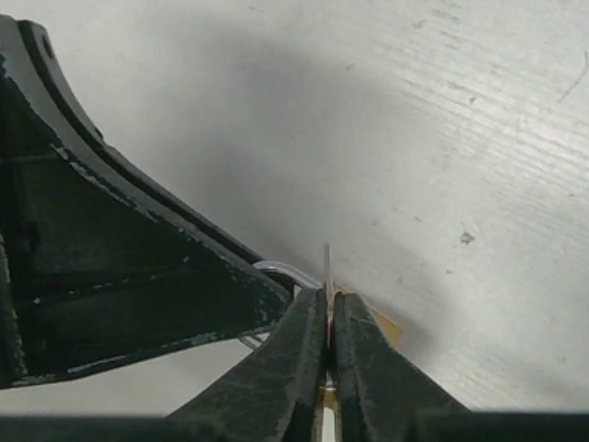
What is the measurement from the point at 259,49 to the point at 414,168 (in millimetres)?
91

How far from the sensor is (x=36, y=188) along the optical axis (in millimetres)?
186

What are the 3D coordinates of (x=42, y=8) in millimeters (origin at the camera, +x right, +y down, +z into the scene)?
(-134, -113, 364)

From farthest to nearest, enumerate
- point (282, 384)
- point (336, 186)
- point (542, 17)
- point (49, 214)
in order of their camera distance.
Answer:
1. point (336, 186)
2. point (542, 17)
3. point (49, 214)
4. point (282, 384)

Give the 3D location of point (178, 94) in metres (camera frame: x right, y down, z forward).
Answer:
(-0.053, -0.059, 0.316)

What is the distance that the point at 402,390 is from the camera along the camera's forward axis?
0.088 meters

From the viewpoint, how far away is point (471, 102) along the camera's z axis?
0.249 metres

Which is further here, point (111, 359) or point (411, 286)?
point (411, 286)

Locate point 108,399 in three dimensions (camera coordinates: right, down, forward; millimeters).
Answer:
(-89, 86, 326)

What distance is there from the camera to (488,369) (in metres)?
0.240

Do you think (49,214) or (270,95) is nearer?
(49,214)

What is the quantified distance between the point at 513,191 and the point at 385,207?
5.0 centimetres

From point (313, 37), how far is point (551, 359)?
0.161m

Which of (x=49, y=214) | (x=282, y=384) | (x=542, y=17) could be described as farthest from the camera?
(x=542, y=17)

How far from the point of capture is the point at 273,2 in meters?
0.294

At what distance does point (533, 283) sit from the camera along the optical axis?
9.21 inches

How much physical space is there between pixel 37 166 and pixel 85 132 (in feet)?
0.076

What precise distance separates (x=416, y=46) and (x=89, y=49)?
0.175m

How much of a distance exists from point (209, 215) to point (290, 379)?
214 millimetres

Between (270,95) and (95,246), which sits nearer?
(95,246)

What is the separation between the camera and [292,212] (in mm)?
283

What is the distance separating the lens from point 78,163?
18.2 cm

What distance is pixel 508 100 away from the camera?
0.242 m
